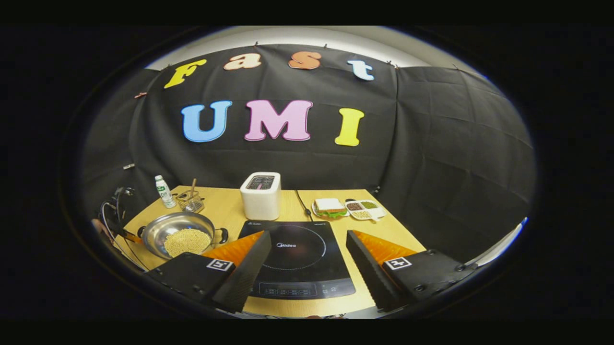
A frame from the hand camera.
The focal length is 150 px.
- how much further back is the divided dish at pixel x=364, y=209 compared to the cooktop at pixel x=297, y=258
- 10.9 inches
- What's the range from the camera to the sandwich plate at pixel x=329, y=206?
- 20.6 inches
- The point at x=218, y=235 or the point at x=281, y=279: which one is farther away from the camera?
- the point at x=218, y=235
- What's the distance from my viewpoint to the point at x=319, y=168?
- 32.6 inches
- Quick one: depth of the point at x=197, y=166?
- 27.2 inches
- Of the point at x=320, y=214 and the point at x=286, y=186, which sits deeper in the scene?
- the point at x=286, y=186
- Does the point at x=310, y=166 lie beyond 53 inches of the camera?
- no
